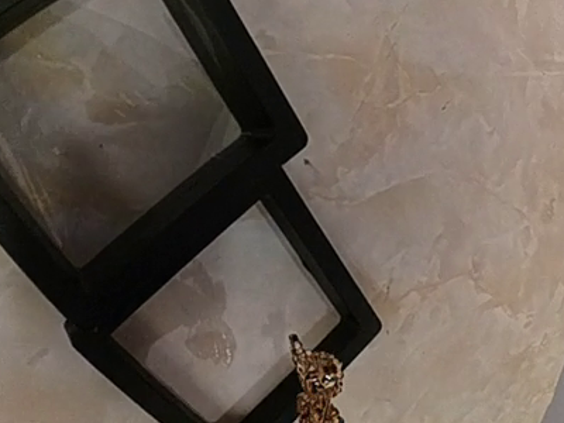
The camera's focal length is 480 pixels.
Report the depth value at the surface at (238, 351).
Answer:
It's about 13.7cm away.
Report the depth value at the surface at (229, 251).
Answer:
It's about 13.0cm away.
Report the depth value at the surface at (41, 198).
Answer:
It's about 10.4cm away.
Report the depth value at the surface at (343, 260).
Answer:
It's about 15.1cm away.
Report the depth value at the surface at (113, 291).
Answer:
It's about 10.0cm away.
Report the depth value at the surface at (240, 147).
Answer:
It's about 12.0cm away.
